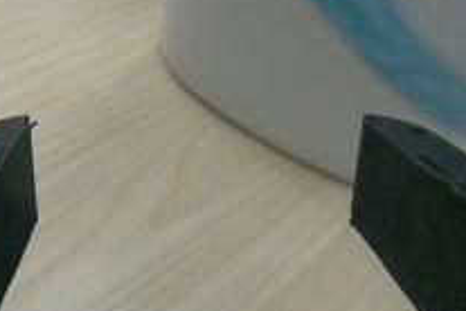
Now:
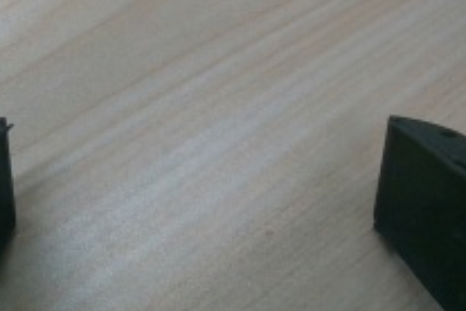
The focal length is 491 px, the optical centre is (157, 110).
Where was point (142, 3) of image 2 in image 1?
[24, 290]
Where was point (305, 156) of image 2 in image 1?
out of view
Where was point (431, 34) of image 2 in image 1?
[230, 300]
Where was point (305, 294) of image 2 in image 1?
out of view
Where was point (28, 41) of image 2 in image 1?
out of view
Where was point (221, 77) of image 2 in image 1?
out of view
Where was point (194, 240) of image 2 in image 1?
out of view
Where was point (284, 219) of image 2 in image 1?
out of view
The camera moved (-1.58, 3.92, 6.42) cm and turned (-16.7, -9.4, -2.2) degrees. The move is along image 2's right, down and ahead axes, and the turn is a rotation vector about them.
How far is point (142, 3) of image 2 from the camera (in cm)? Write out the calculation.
Same point in image 1: (24, 290)
Lens distortion: small
With the camera's turn undone = (24, 290) rotated by (16.7, 9.4, 2.2) degrees = (110, 133)
Parallax in y = 133 - 3 = 130 px
Pixels from centre = 133 - 110 = 23 px
Depth = (focal length * move down - pixels from centre * move ahead) / parallax = (491 * 3.92 - 23 * 6.42) / 130 = (1924.72 - 147.66) / 130 = 1777.06 / 130 = 13.7 cm
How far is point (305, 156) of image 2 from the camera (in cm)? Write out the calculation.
Same point in image 1: out of view, so can't triangulate
Estimated depth ≈ 11.4 cm
